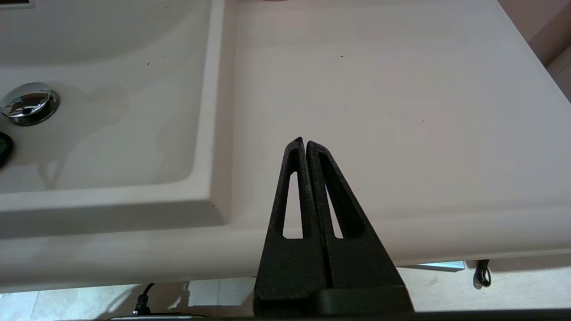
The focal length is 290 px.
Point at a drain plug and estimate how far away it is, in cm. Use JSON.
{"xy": [30, 103], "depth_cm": 38.4}
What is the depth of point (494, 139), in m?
0.28
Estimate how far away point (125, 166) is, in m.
0.32
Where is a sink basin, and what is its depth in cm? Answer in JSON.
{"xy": [117, 167], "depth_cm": 32.2}
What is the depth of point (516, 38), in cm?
35.1
